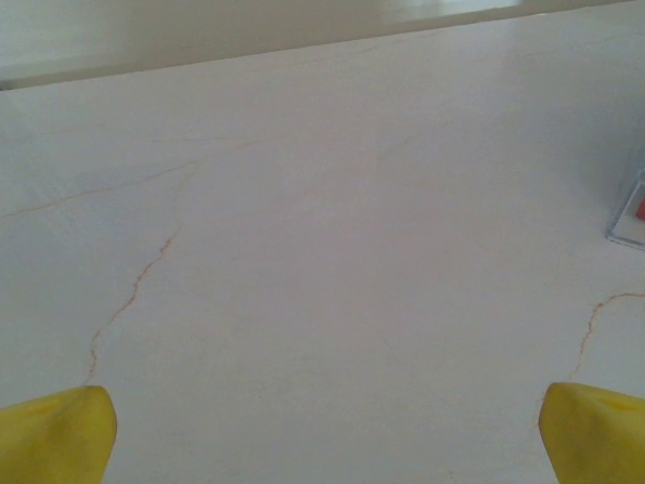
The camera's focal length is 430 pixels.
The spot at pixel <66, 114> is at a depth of 13.9 inches.
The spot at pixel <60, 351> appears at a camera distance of 7.7 inches.
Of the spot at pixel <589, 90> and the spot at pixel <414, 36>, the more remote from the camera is the spot at pixel <414, 36>.
